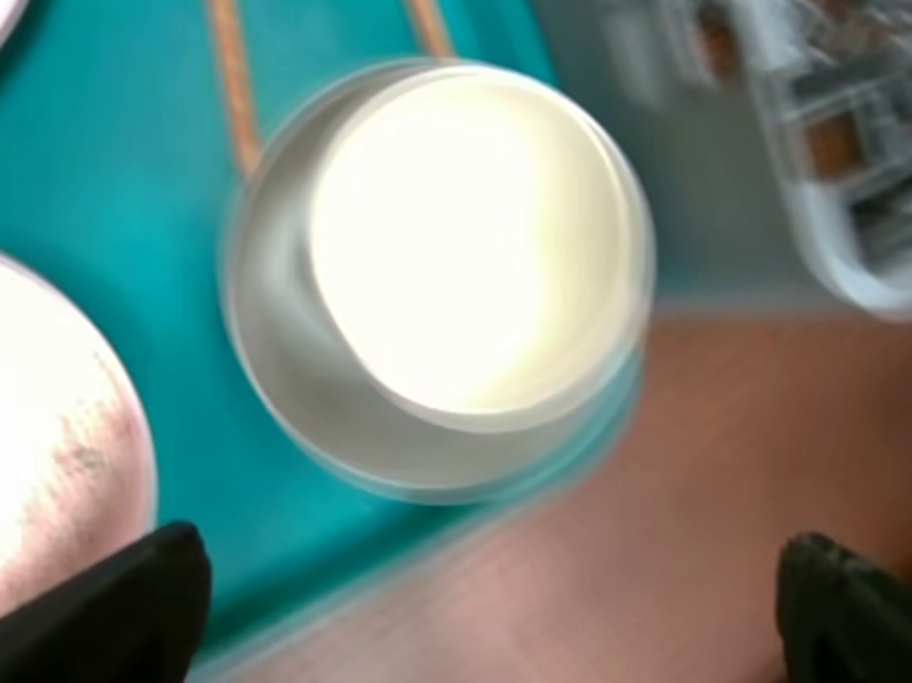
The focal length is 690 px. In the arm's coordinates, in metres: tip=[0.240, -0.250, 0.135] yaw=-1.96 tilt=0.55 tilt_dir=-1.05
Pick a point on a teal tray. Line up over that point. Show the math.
Teal tray: at (68, 165)
Spot straight below the gripper: (359, 424)
Gap right in the picture ≈ -0.079 m
Gap up in the picture ≈ 0.074 m
Picture right, in the arm's axes = (cos(yaw), sin(yaw)) = (cos(-1.96), sin(-1.96)) = (-0.379, -0.925)
Picture up, in the arm's axes = (-sin(yaw), cos(yaw)) = (0.925, -0.379)
Move = gap right × picture right + gap up × picture up = -0.079 × (-0.379, -0.925) + 0.074 × (0.925, -0.379) = (0.098, 0.045) m
New position = tip + move = (0.240, -0.250) + (0.098, 0.045) = (0.338, -0.205) m
Distance to move = √(0.098² + 0.045²) = 0.108 m
Lined up to begin with (within 0.02 m)? 0.108 ≥ 0.02, so no
